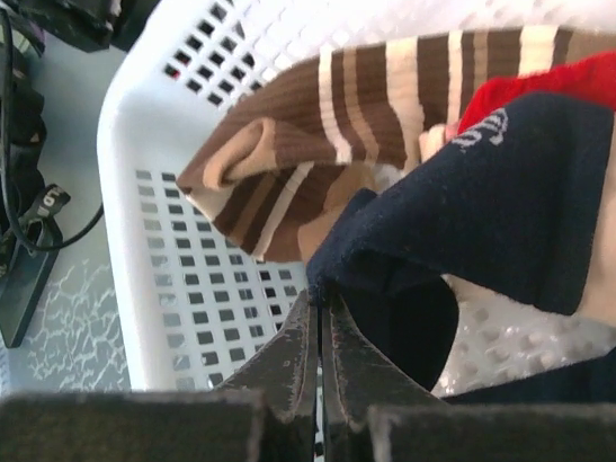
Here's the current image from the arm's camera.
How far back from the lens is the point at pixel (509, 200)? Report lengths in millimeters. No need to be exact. ~137 millimeters
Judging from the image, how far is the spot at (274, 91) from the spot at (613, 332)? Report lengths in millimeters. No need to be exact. ~185 millimeters
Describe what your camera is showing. A dark gripper is at a navy piece of fabric over a white perforated basket that also holds brown striped and red fabric items.
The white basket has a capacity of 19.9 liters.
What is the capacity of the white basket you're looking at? The white basket has a capacity of 19.9 liters.
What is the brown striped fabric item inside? The white perforated basket
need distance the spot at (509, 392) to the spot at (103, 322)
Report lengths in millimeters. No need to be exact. ~362 millimeters
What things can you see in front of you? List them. White basket, striped brown fabric, navy fabric, red fabric, black cable
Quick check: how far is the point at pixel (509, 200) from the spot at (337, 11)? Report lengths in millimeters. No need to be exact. ~159 millimeters
